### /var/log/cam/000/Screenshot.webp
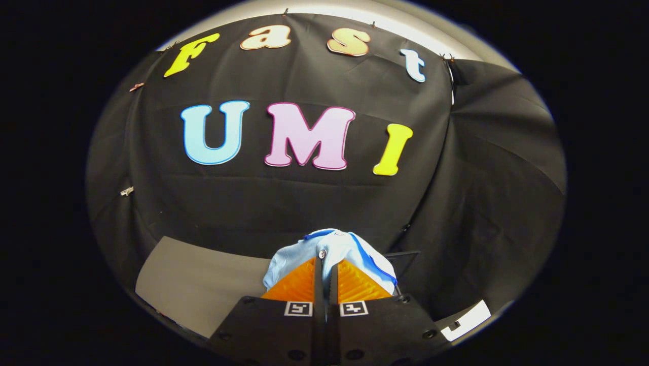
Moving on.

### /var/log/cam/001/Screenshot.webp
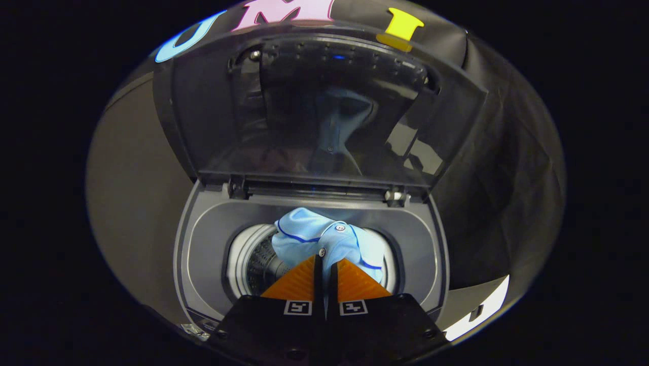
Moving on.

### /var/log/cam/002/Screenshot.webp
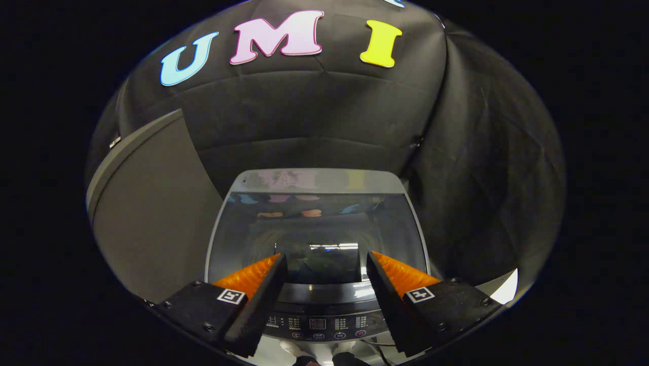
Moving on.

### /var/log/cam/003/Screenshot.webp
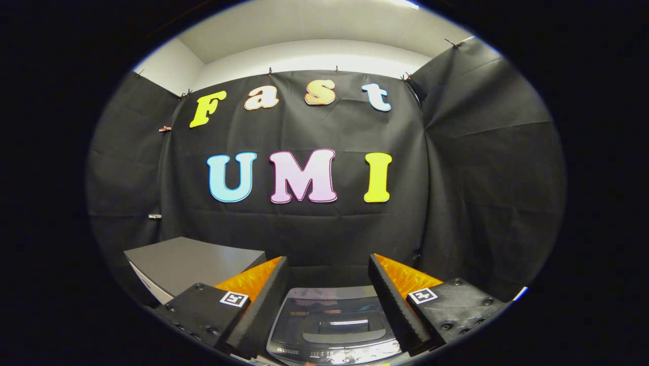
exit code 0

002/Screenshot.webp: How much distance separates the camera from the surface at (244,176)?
32.4 cm
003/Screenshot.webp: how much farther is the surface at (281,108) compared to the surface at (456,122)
22.4 cm
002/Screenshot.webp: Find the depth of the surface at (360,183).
32.7 cm
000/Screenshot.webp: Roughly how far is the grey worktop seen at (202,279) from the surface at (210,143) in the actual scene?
60.4 cm
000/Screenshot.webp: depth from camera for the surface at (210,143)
55.8 cm
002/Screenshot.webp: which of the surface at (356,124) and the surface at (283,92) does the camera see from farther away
the surface at (356,124)
